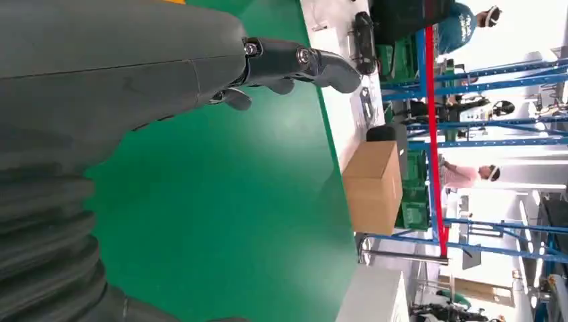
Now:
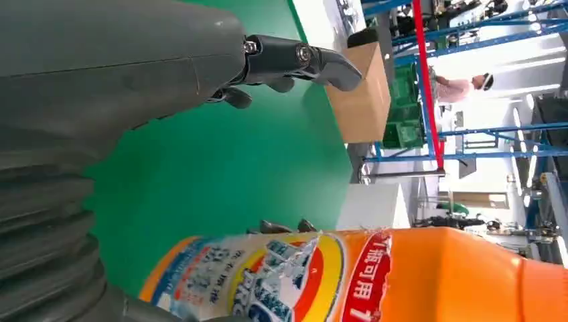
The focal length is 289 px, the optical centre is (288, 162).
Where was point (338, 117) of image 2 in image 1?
[351, 207]
